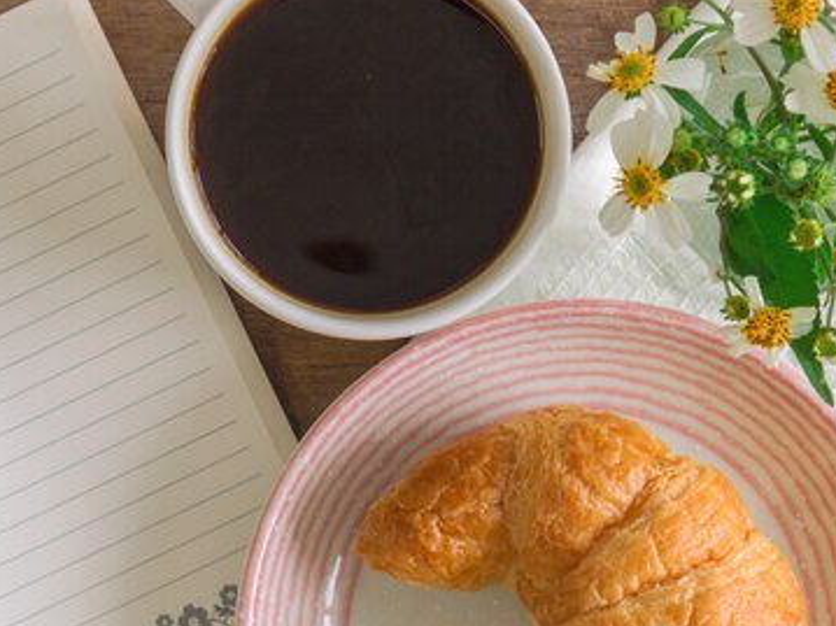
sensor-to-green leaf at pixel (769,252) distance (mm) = 520
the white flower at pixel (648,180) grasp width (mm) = 30
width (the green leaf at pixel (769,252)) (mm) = 18
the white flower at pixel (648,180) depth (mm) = 516
